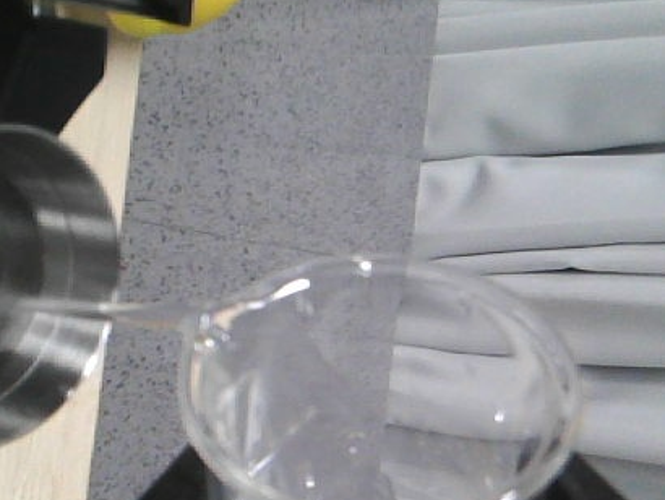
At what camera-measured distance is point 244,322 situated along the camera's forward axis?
0.108 metres

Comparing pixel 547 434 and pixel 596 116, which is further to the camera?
pixel 596 116

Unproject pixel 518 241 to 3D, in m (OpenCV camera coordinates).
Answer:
(0.131, -0.006, 0.555)

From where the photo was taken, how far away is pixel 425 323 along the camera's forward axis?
106 millimetres

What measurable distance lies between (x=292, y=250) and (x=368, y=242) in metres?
0.096

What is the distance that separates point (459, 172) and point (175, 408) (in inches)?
12.18

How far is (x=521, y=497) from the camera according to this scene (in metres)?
0.092

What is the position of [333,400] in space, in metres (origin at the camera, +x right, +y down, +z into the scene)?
(0.000, 0.022, 0.114)

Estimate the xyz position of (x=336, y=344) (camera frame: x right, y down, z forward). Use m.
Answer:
(0.001, 0.014, 0.113)

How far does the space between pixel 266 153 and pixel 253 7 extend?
73 mm

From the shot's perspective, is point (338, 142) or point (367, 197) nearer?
point (338, 142)

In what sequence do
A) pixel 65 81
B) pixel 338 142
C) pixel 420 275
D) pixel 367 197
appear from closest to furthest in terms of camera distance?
pixel 420 275
pixel 65 81
pixel 338 142
pixel 367 197

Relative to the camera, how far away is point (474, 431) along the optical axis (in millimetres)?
119

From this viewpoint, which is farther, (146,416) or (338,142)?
(338,142)

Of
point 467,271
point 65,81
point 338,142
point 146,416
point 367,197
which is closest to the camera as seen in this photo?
point 65,81

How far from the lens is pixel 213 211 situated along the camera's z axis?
39.3cm

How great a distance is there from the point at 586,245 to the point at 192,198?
28.5 cm

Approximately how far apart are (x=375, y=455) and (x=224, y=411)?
0.082 feet

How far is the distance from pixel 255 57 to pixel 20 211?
0.295 m

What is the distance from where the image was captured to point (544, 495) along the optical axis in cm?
10.0

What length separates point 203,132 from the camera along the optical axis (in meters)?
0.382

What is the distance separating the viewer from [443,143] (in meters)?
0.607

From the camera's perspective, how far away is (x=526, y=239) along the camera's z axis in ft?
1.812
